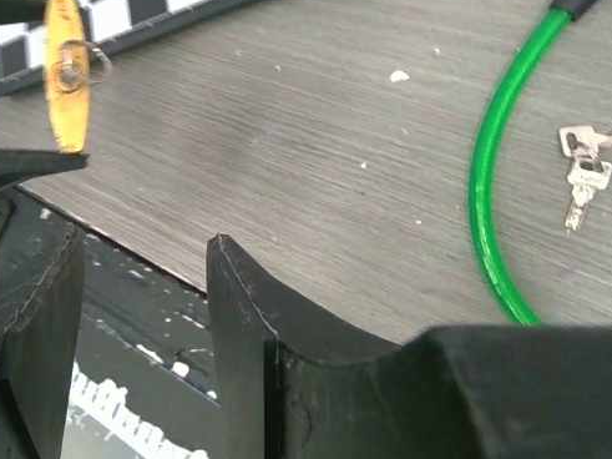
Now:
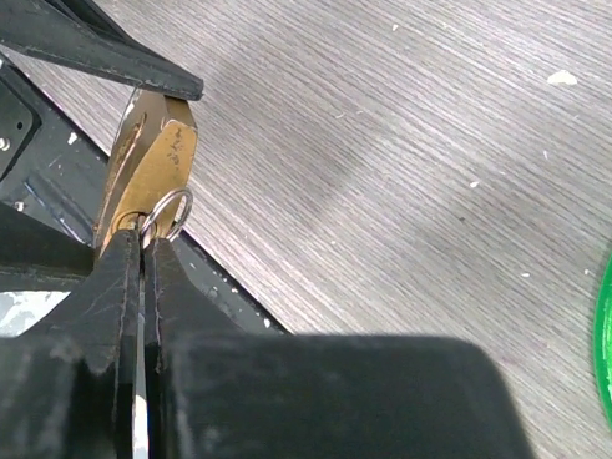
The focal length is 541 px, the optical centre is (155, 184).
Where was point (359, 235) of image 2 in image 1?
[292, 226]
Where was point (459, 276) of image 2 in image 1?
[372, 236]
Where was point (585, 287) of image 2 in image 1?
[459, 218]
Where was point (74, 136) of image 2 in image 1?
[46, 211]
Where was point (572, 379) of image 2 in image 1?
[472, 291]
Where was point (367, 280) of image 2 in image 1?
[306, 260]
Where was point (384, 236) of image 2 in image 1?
[310, 222]
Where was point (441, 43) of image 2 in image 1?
[313, 70]
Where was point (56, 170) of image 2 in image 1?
[36, 243]
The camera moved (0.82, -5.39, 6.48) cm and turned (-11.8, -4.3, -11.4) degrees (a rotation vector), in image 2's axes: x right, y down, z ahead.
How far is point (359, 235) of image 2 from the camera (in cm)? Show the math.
Same point in image 1: (292, 226)
Lens distortion: small
Without the rotation = (292, 226) rotated by (11.8, 4.3, 11.4) degrees = (336, 146)
Parallax in y = 146 - 235 = -89 px
Pixels from centre = 146 - 184 = -38 px
Depth = (focal length * move down - pixels from centre * move ahead) / parallax = (541 * (-5.39) - (-38) * 6.48) / (-89) = (-2915.99 - (-246.24)) / (-89) = -2669.75 / (-89) = 30.0 cm
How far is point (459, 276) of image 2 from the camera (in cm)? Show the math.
Same point in image 1: (372, 236)
Lens distortion: small
Without the rotation = (372, 236) rotated by (11.8, 4.3, 11.4) degrees = (415, 172)
Parallax in y = 172 - 276 = -104 px
Pixels from centre = 172 - 184 = -12 px
Depth = (focal length * move down - pixels from centre * move ahead) / parallax = (541 * (-5.39) - (-12) * 6.48) / (-104) = (-2915.99 - (-77.76)) / (-104) = -2838.23 / (-104) = 27.3 cm
